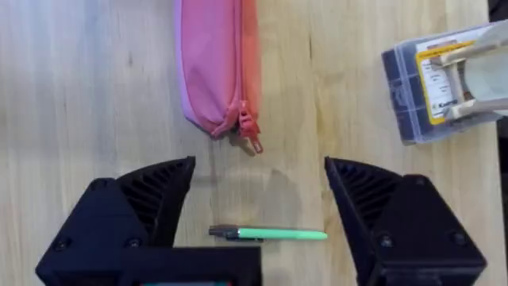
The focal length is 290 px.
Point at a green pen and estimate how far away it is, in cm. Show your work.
Pixel: (270, 233)
Edges: (209, 231), (325, 238)
Size in the image = √((325 − 209)² + (238 − 231)²) = 116 px
Physical size ≈ 14.3 cm
Distance from the camera = focal length × physical size / size in the image = 290 × 14.3 / 116 = 35.8 cm
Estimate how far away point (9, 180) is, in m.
0.277
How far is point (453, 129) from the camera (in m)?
0.386
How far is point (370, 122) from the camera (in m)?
0.391
